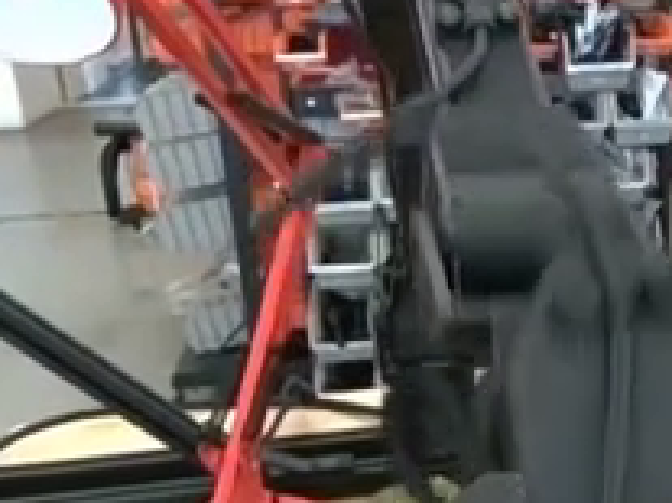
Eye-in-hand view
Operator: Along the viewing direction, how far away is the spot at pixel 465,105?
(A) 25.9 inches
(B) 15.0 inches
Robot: (B)
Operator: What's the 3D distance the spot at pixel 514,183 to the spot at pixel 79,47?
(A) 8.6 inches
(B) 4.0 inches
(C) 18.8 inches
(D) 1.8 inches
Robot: (A)
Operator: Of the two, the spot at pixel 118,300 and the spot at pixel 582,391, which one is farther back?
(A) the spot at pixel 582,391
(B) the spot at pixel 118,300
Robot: (B)
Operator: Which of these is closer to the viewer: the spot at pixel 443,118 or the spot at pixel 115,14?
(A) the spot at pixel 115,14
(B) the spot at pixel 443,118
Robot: (B)
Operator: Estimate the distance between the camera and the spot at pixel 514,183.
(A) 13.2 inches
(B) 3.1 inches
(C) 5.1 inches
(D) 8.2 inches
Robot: (A)
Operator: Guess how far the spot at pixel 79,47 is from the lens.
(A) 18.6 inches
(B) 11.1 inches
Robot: (A)
